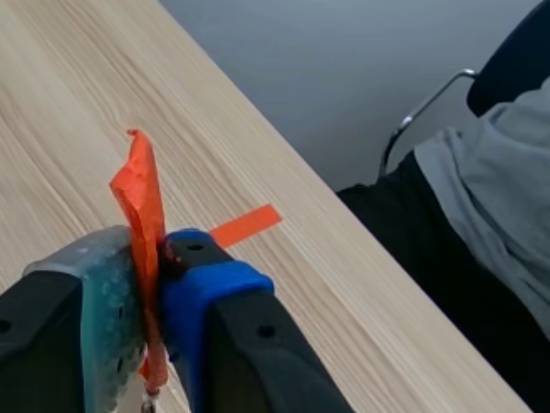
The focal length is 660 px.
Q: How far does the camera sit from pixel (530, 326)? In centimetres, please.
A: around 76.0 centimetres
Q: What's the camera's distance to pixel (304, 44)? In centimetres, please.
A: around 103.5 centimetres
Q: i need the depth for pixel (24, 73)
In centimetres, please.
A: around 57.7 centimetres
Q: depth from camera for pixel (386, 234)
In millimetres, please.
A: around 831 millimetres
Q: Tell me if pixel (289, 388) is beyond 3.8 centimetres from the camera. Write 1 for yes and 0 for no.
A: 1
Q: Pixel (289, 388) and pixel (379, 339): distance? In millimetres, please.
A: around 452 millimetres
